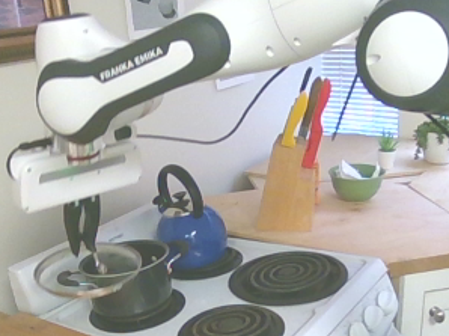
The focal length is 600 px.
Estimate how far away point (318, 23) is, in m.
0.590
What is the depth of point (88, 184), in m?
0.885
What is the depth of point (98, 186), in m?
0.899
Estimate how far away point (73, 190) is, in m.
0.872
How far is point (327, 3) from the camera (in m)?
0.576
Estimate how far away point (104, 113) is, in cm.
67.6
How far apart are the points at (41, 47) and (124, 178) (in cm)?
22.9
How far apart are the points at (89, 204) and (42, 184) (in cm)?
9.0
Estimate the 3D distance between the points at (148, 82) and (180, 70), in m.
0.040
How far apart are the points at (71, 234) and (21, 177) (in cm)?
14.1
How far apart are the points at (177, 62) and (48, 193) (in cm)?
31.8
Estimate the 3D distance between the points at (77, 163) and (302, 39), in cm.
38.2
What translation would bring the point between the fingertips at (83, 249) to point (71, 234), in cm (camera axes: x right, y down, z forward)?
-1.3, -2.3, -2.4
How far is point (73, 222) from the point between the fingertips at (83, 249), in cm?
6.2
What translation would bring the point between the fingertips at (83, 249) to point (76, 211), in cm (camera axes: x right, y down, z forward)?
0.1, -5.6, -5.1
